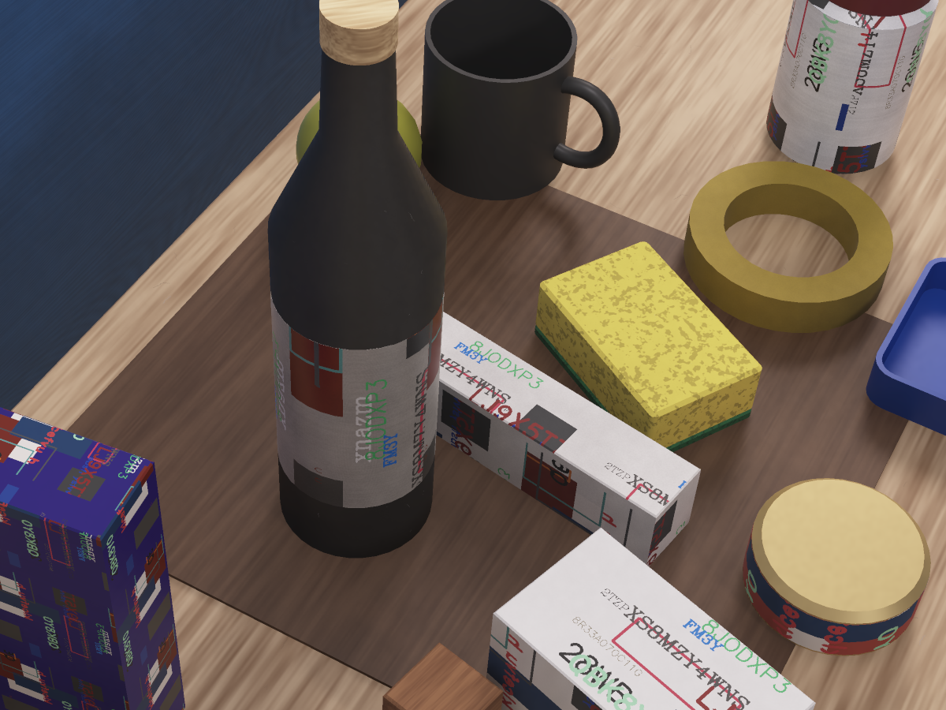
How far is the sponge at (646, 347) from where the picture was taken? 92.3 centimetres.
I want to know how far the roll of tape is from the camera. 97.7 centimetres.
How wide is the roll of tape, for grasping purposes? 11.2 centimetres.
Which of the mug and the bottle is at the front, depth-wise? The bottle.
